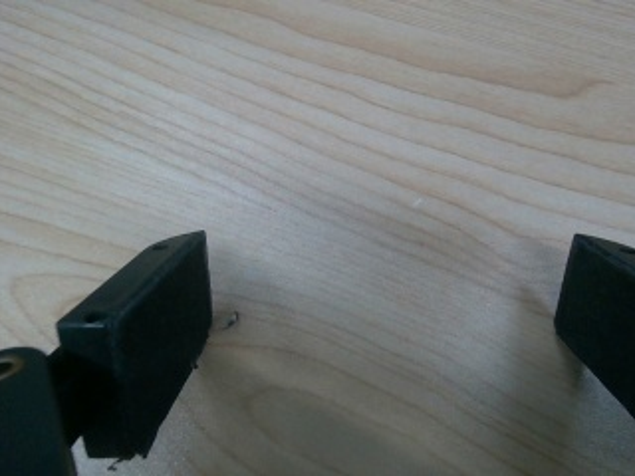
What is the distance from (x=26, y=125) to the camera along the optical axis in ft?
0.444

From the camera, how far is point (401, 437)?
0.089 meters

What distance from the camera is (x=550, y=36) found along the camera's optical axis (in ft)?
0.465

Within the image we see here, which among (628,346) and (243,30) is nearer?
(628,346)

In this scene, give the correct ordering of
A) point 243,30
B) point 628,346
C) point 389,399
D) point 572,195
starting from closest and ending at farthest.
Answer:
point 628,346 → point 389,399 → point 572,195 → point 243,30

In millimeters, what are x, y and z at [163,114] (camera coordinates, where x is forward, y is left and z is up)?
(135, 47, 38)

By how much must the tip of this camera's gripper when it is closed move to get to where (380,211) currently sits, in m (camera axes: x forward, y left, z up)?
(0.003, -0.002, 0.014)

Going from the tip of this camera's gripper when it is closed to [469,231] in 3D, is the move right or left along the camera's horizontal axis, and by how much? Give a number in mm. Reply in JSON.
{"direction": "right", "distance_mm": 25}

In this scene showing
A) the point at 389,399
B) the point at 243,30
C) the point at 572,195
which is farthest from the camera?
the point at 243,30

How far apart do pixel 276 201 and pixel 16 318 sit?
6.8 centimetres

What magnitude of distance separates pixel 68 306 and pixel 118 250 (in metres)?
0.017

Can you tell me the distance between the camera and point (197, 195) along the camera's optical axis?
0.120m

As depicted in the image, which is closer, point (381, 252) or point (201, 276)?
point (201, 276)

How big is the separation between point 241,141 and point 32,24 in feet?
0.317

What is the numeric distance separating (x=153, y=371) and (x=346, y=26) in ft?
0.422

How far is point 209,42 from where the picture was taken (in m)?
0.148

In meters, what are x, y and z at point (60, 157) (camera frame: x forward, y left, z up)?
(0.129, 0.074, 0.023)

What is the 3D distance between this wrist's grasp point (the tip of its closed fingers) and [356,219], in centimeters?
1.2

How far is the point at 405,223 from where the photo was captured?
0.112 metres

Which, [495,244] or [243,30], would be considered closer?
[495,244]

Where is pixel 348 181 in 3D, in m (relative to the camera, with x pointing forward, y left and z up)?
(0.119, -0.009, 0.016)

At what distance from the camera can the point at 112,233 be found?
116 mm

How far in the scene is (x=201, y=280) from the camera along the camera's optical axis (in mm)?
87

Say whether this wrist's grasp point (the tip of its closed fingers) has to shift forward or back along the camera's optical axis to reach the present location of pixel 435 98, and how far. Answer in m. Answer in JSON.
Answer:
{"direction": "forward", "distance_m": 0.020}

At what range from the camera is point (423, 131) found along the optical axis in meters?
0.126

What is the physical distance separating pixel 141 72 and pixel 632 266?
145 millimetres
